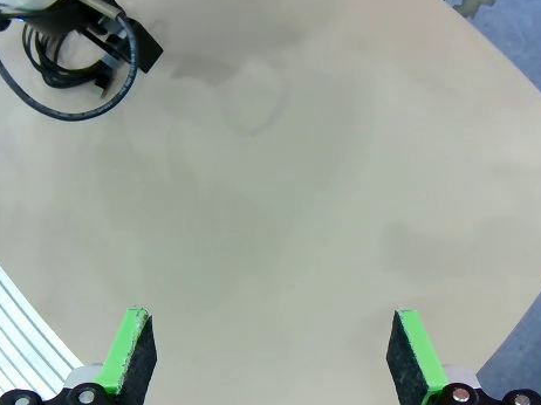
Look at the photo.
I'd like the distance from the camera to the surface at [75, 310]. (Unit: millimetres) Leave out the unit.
429

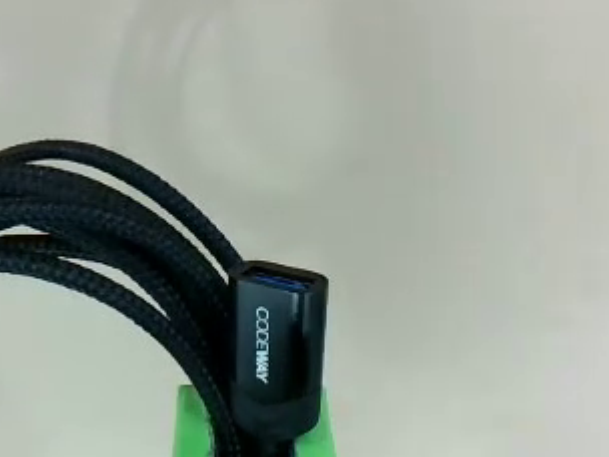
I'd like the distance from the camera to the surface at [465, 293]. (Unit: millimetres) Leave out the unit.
302

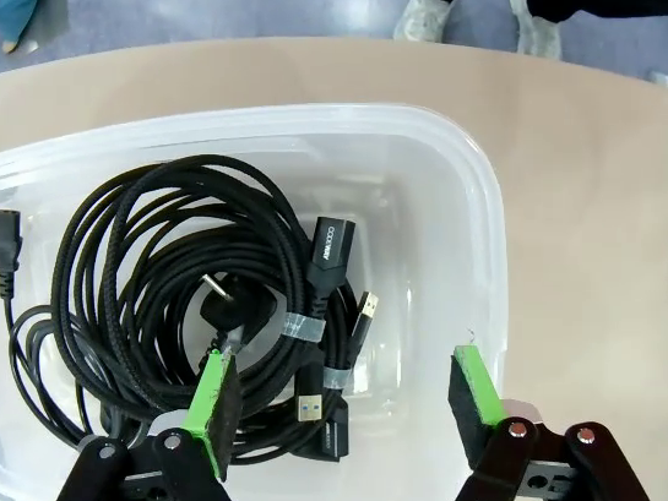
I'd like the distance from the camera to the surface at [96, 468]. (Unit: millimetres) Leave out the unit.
85

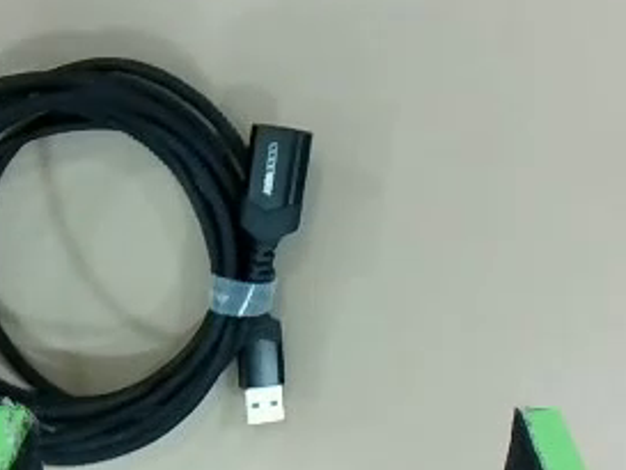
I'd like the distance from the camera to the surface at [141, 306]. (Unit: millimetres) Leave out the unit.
264

